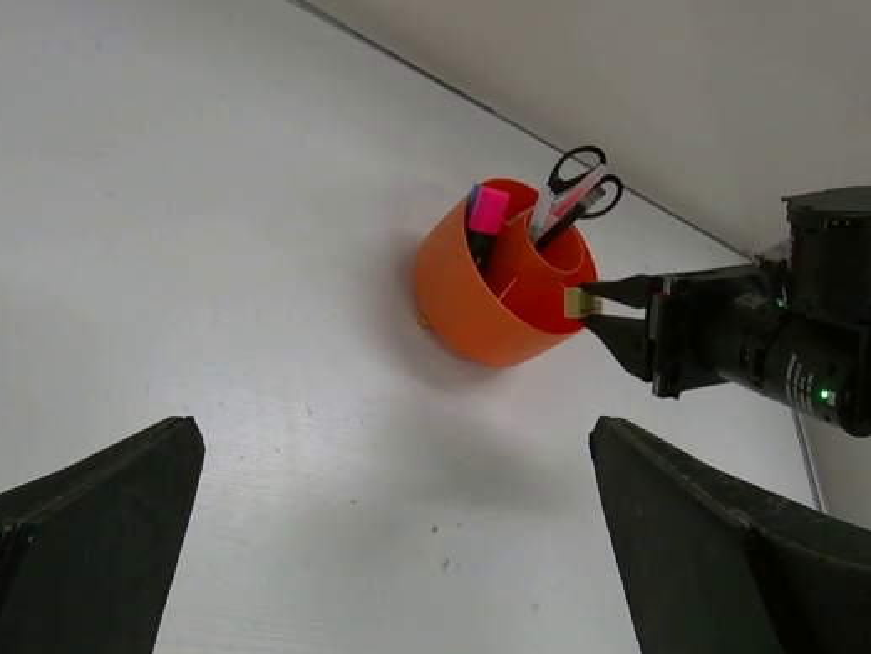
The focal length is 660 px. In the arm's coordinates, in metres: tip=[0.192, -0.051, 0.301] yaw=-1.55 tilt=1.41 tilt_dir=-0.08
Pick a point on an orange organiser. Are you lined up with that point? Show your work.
Orange organiser: at (501, 316)
Where the gripper would land if lowered straight down: (142, 595)
Gap right in the picture ~ 0.207 m
Gap up in the picture ~ 0.208 m
Picture right, in the arm's axes = (cos(yaw), sin(yaw)) = (cos(-1.55), sin(-1.55)) = (0.021, -1.000)
Picture up, in the arm's axes = (-sin(yaw), cos(yaw)) = (1.000, 0.021)
Move = gap right * picture right + gap up * picture up = 0.207 * (0.021, -1.000) + 0.208 * (1.000, 0.021) = (0.212, -0.203) m
New position = tip + move = (0.192, -0.051) + (0.212, -0.203) = (0.404, -0.254) m
Distance to move = sqrt(0.212**2 + (-0.203)**2) = 0.294 m
Lined up (within 0.02 m)? 0.294 >= 0.02, so no
